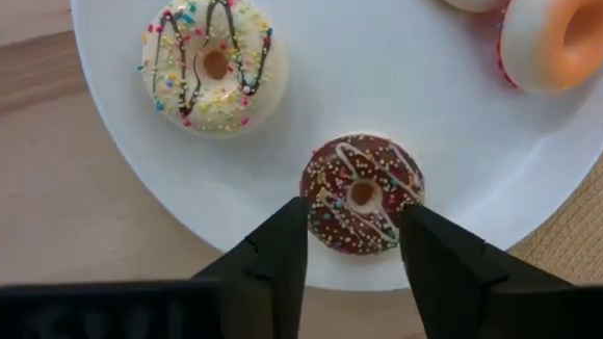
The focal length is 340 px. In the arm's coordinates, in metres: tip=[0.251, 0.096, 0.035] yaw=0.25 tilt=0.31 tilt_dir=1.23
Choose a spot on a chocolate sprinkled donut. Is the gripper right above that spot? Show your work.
Chocolate sprinkled donut: at (362, 178)
Going straight down, the gripper lands at: (351, 206)
Error right in the image ≈ 0.004 m
Error up in the image ≈ 0.010 m
Image right, in the arm's axes = (cos(yaw), sin(yaw)) = (cos(0.25), sin(0.25)) = (0.969, 0.247)
Image up, in the arm's axes = (-sin(yaw), cos(yaw)) = (-0.247, 0.969)
Move = error right · image right + error up · image up = 0.004 · (0.969, 0.247) + 0.010 · (-0.247, 0.969) = (0.001, 0.011) m
Goal = tip + move = (0.251, 0.096) + (0.001, 0.011) = (0.252, 0.107) m
Length of the move = √(0.001² + 0.011²) = 0.011 m
Lined up (within 0.02 m)? 0.011 < 0.02, so yes
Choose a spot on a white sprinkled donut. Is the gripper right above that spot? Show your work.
White sprinkled donut: at (212, 68)
Going straight down, the gripper lands at: (351, 206)
Error right in the image ≈ -0.046 m
Error up in the image ≈ 0.048 m
Image right, in the arm's axes = (cos(yaw), sin(yaw)) = (cos(0.25), sin(0.25)) = (0.969, 0.247)
Image up, in the arm's axes = (-sin(yaw), cos(yaw)) = (-0.247, 0.969)
Move = error right · image right + error up · image up = -0.046 · (0.969, 0.247) + 0.048 · (-0.247, 0.969) = (-0.056, 0.035) m
Goal = tip + move = (0.251, 0.096) + (-0.056, 0.035) = (0.195, 0.131) m
Length of the move = √((-0.056)² + 0.035²) = 0.066 m
Lined up (within 0.02 m)? 0.066 ≥ 0.02, so no
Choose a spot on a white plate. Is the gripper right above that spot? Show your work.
White plate: at (394, 77)
Going straight down, the gripper lands at: (351, 206)
Error right in the image ≈ 0.023 m
Error up in the image ≈ 0.048 m
Image right, in the arm's axes = (cos(yaw), sin(yaw)) = (cos(0.25), sin(0.25)) = (0.969, 0.247)
Image up, in the arm's axes = (-sin(yaw), cos(yaw)) = (-0.247, 0.969)
Move = error right · image right + error up · image up = 0.023 · (0.969, 0.247) + 0.048 · (-0.247, 0.969) = (0.010, 0.052) m
Goal = tip + move = (0.251, 0.096) + (0.010, 0.052) = (0.261, 0.148) m
Length of the move = √(0.010² + 0.052²) = 0.053 m
Lined up (within 0.02 m)? 0.053 ≥ 0.02, so no
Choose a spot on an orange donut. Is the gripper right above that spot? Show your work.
Orange donut: at (566, 15)
Going straight down, the gripper lands at: (351, 206)
Error right in the image ≈ 0.069 m
Error up in the image ≈ 0.065 m
Image right, in the arm's axes = (cos(yaw), sin(yaw)) = (cos(0.25), sin(0.25)) = (0.969, 0.247)
Image up, in the arm's axes = (-sin(yaw), cos(yaw)) = (-0.247, 0.969)
Move = error right · image right + error up · image up = 0.069 · (0.969, 0.247) + 0.065 · (-0.247, 0.969) = (0.051, 0.080) m
Goal = tip + move = (0.251, 0.096) + (0.051, 0.080) = (0.302, 0.176) m
Length of the move = √(0.051² + 0.080²) = 0.095 m
Lined up (within 0.02 m)? 0.095 ≥ 0.02, so no
